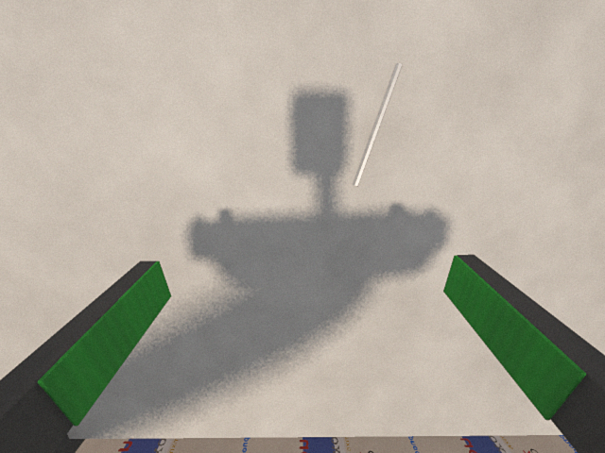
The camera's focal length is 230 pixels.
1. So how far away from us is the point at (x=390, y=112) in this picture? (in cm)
14.0 cm
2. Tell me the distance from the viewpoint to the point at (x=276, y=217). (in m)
0.151 m
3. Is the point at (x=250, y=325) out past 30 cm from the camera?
no
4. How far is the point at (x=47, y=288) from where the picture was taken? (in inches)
6.1 in
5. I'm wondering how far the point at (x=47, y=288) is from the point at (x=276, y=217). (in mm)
160 mm
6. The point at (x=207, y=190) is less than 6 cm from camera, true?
no
